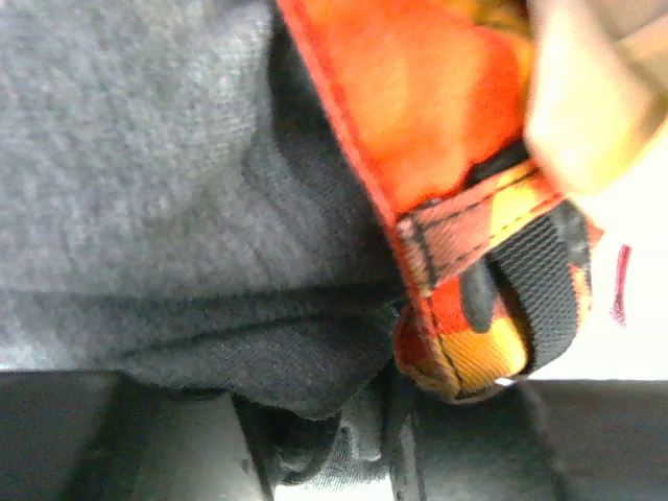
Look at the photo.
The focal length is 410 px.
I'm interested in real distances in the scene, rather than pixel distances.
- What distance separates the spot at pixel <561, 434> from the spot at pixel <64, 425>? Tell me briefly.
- Straight line: 38 millimetres.
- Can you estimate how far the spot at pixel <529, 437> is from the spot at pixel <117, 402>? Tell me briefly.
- It comes to 32 millimetres.
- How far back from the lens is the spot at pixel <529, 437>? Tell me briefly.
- 30 millimetres, roughly.
